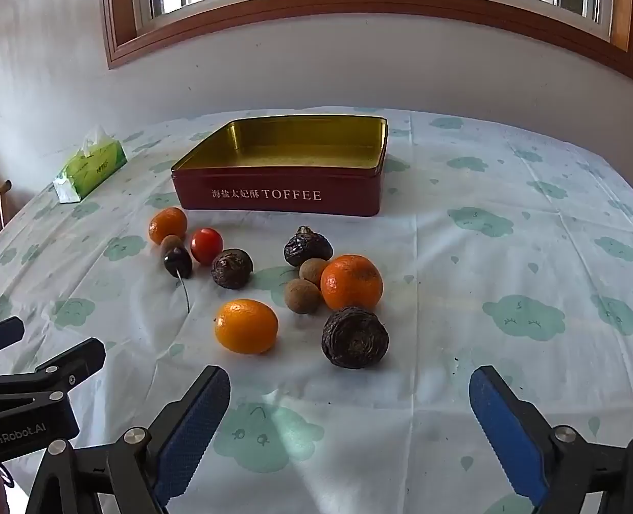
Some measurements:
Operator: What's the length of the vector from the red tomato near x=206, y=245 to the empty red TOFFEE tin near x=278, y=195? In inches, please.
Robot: around 3.6 in
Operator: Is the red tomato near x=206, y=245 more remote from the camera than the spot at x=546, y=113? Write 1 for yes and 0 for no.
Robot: 0
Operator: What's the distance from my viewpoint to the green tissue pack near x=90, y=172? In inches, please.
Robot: around 17.2 in
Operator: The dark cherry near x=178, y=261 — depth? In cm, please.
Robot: around 25.0 cm
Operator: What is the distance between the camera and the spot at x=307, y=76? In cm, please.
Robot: around 68.3 cm
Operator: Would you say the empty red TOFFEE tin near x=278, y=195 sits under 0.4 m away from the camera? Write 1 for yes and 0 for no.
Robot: 1
